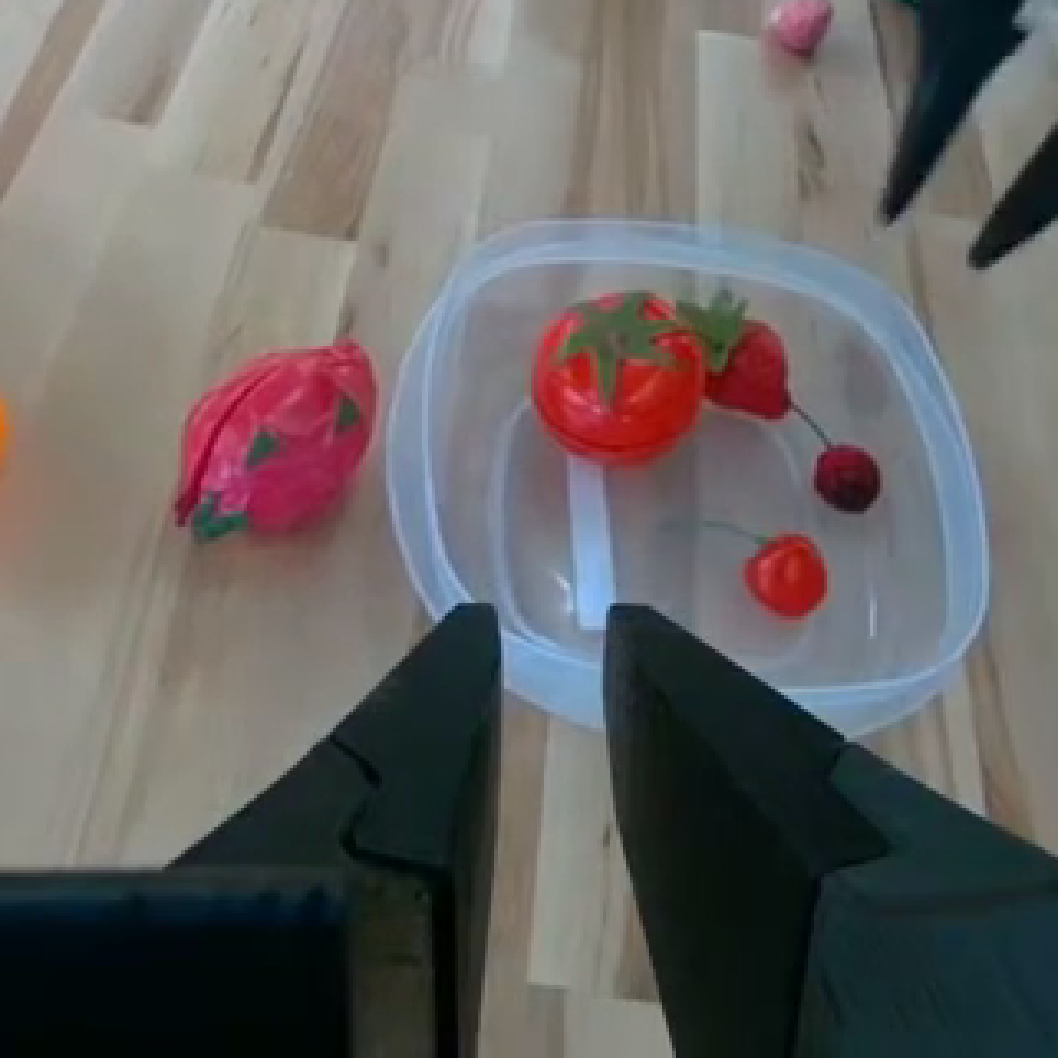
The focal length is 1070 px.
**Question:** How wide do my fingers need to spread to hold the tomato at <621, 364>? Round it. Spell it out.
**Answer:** Two inches

